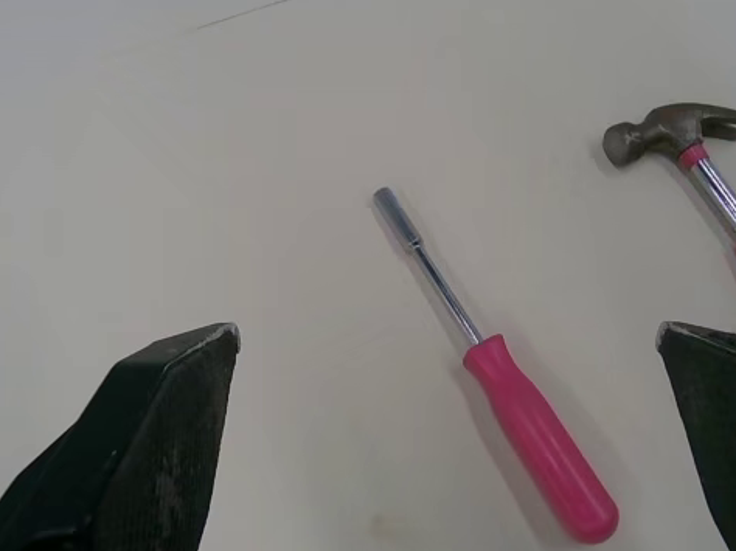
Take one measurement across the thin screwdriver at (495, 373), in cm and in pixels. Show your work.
Actual span ≈ 17.3 cm
Opposite edges: (376, 191), (604, 539)
Apparent span = √((604 − 376)² + (539 − 191)²) = 416 px
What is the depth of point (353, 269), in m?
0.275
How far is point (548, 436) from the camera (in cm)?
23.3
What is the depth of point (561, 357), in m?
0.263
